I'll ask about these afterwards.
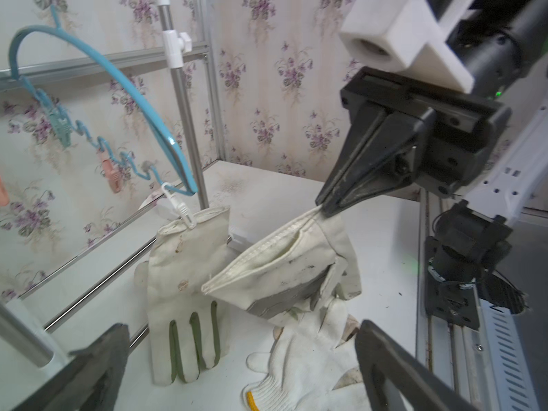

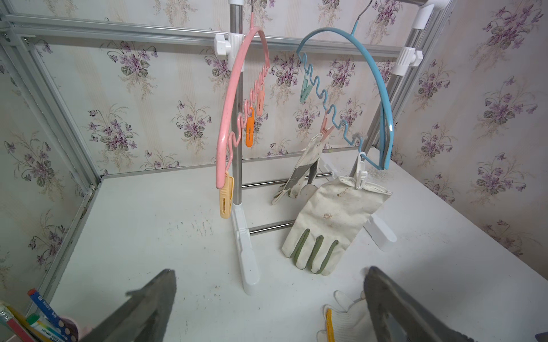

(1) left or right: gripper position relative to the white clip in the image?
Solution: Left.
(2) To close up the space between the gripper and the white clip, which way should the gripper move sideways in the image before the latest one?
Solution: Left.
